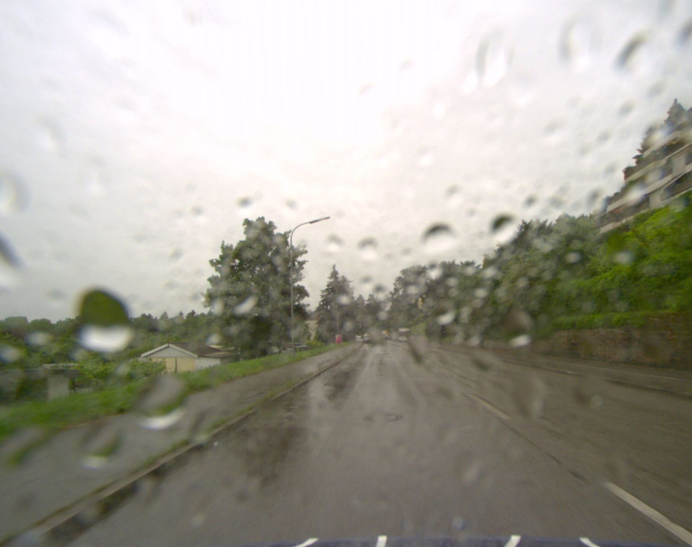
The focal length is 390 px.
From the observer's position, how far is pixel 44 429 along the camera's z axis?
243 inches

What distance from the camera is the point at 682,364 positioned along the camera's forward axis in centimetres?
1113

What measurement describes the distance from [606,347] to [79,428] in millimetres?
17861

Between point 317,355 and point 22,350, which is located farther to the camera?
point 317,355

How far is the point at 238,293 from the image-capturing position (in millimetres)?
32963

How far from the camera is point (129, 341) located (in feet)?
160

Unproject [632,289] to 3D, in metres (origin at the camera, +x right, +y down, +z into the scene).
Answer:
(11.75, 0.62, 15.21)

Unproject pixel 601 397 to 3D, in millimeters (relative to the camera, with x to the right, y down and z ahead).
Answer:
(6132, 2919, 8533)

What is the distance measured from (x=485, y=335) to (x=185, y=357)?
25.2 m

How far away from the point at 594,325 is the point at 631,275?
111 inches

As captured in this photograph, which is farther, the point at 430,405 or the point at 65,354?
the point at 65,354

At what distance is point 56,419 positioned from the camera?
22.1 feet

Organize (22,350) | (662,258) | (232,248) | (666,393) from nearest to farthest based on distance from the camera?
1. (666,393)
2. (662,258)
3. (22,350)
4. (232,248)

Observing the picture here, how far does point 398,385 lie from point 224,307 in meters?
25.3

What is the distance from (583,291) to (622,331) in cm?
457

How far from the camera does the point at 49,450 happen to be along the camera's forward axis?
572cm

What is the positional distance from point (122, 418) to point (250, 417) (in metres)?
2.35

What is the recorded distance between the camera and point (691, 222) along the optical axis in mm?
12826

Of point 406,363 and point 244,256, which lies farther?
point 244,256

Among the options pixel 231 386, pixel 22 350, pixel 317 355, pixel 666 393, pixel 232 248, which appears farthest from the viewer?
pixel 232 248

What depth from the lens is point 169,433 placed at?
6565 millimetres

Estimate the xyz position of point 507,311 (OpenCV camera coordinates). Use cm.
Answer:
(1215, 279, 2836)

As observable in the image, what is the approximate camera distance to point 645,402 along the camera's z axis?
778 centimetres
